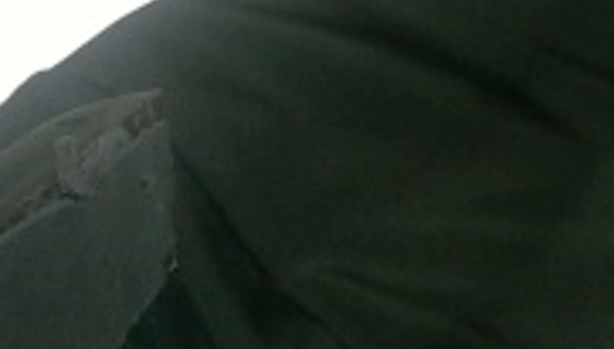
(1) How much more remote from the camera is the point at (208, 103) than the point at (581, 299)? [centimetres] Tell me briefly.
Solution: 3.0 cm more distance.
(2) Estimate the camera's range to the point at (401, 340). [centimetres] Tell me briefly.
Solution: That's 18.2 cm.
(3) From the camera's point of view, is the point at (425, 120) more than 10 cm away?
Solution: Yes
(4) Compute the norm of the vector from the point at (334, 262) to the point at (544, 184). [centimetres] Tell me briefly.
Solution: That's roughly 6.2 cm.
